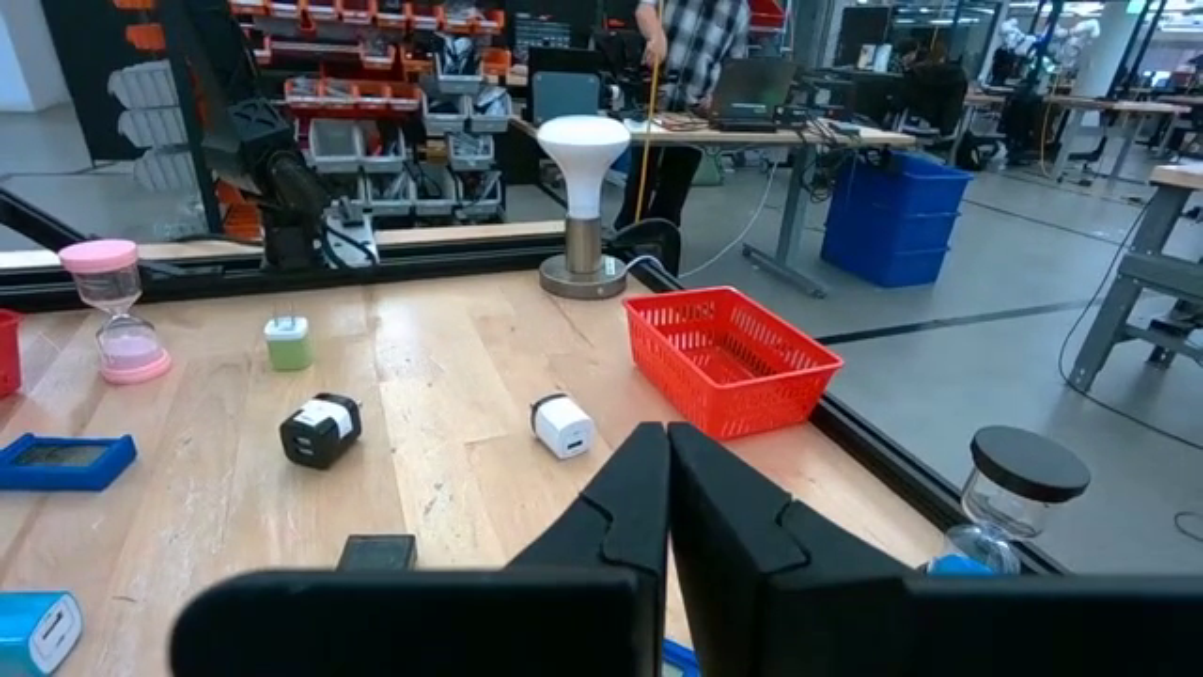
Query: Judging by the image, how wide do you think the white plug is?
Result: 47 mm
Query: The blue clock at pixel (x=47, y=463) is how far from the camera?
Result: 353 mm
